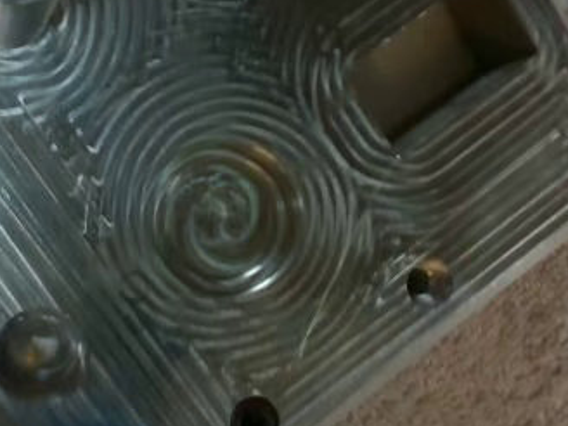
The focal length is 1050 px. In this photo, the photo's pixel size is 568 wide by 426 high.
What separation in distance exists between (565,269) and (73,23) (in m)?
0.163

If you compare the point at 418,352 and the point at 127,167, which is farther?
the point at 418,352

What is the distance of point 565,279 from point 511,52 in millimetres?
90

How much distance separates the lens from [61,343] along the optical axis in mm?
199

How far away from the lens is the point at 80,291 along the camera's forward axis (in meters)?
0.200

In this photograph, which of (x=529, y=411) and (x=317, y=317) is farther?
(x=529, y=411)

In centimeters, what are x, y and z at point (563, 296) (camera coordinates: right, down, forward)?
(7.7, 2.3, 29.9)

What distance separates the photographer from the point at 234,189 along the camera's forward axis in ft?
0.689

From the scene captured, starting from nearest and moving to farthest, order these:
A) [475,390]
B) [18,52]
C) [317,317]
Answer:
[18,52], [317,317], [475,390]

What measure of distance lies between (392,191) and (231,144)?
0.036m

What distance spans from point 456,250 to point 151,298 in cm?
6.6

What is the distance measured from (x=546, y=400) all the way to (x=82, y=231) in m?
0.156

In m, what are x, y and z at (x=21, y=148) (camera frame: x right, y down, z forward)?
(-0.049, -0.012, 0.196)

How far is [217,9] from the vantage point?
0.207 metres

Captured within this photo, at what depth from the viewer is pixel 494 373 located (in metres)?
0.293

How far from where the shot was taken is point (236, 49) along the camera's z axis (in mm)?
209

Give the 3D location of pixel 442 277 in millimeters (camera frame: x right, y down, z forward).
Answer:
(33, 14, 225)

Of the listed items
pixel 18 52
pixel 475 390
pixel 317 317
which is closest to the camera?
pixel 18 52

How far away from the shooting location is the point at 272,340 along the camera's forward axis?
213mm

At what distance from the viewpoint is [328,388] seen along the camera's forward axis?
8.58 inches

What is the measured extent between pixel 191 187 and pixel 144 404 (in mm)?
44

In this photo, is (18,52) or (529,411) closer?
(18,52)

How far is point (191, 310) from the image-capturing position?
0.681 feet
